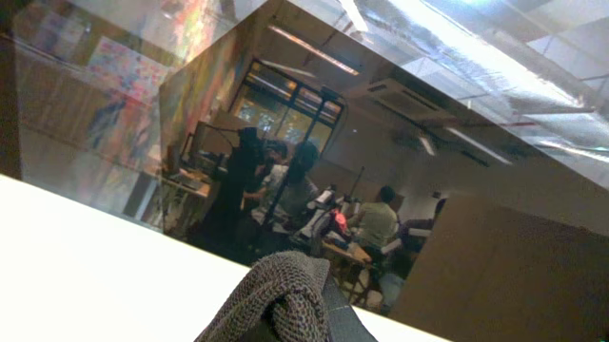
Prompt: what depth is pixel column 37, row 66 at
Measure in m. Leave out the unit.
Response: 0.427

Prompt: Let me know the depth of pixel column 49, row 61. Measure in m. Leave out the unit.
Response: 0.428

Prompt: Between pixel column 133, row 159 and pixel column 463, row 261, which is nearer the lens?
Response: pixel column 133, row 159

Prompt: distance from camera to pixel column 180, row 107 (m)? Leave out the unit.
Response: 0.471

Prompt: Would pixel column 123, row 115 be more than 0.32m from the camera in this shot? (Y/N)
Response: Y

